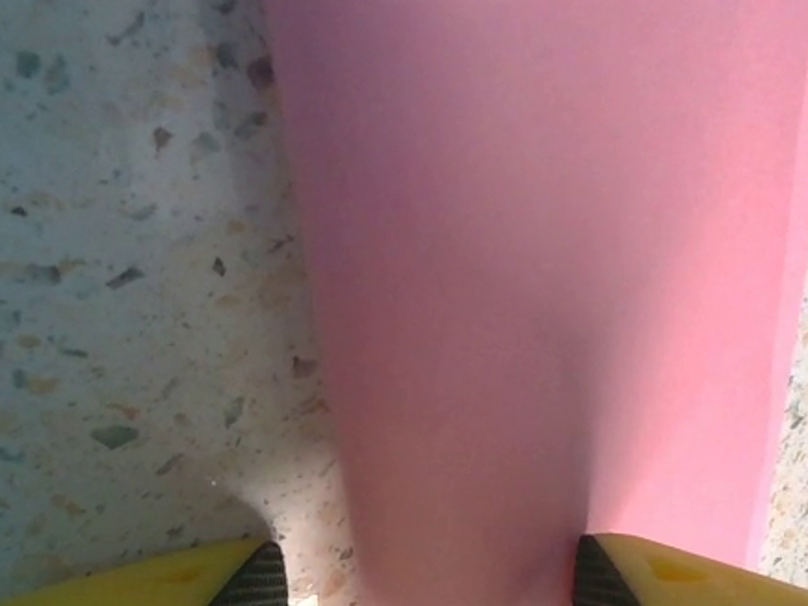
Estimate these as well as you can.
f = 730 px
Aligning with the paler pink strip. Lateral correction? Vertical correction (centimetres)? right by 1.5, up by 5.9
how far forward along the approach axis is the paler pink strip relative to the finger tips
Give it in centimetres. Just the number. 1.8
